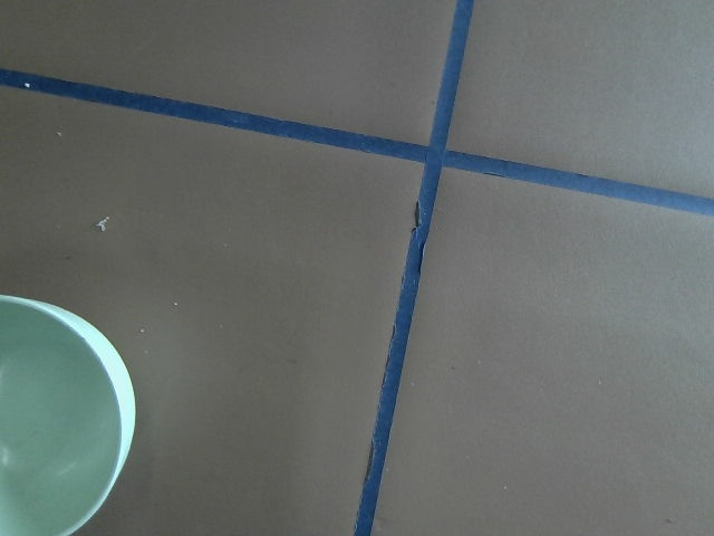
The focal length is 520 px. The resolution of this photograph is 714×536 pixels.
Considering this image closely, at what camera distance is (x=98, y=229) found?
315 millimetres

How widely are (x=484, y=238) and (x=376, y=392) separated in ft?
0.375

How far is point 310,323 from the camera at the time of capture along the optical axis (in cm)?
31.5

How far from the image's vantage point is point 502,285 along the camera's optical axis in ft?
1.021

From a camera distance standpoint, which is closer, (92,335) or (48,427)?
(92,335)

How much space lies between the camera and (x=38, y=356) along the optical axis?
1.006 feet

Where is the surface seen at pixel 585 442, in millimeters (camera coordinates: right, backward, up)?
(138, -314, -108)

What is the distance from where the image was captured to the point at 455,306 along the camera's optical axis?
31.2 centimetres

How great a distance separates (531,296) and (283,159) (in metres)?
0.171

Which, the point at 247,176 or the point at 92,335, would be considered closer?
the point at 92,335

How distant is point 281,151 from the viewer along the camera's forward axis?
1.019 feet

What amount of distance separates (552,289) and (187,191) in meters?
0.228

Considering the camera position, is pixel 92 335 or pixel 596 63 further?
pixel 596 63

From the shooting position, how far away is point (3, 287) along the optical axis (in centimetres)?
31.8

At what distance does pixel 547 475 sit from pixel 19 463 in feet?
1.044

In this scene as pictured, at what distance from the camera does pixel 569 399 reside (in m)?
0.313

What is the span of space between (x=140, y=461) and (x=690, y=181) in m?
0.376

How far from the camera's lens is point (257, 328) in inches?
12.42

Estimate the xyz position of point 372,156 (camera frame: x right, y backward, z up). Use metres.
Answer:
(0.008, -0.310, 0.066)

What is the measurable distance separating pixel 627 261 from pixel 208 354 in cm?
26.0

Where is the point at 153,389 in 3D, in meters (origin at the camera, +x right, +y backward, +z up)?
(-0.127, -0.319, -0.076)
